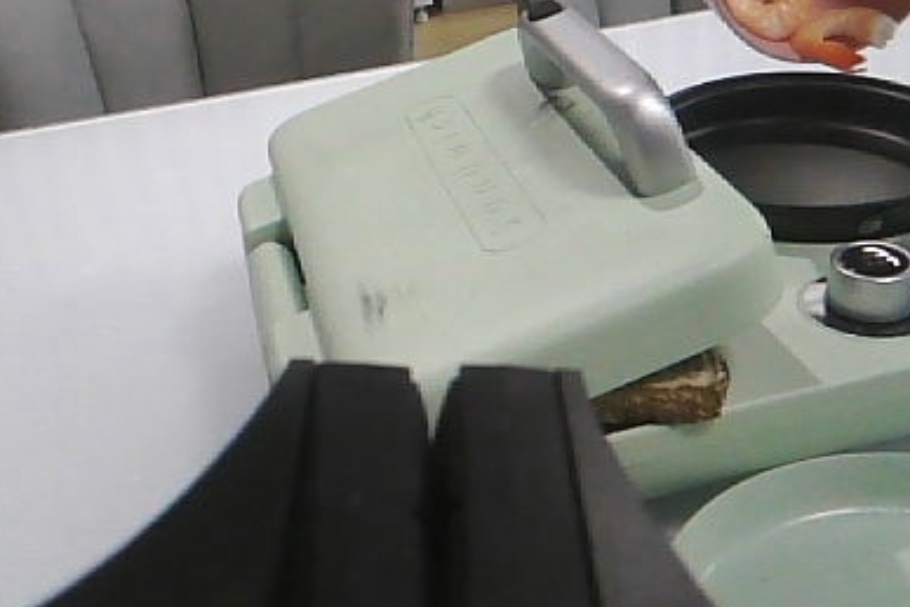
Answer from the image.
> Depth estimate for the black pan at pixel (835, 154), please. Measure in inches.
23.7
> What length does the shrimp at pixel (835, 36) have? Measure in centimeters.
4.5
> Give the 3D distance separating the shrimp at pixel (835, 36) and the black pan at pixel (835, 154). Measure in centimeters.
11.8
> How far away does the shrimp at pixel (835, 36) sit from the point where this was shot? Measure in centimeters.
50.0
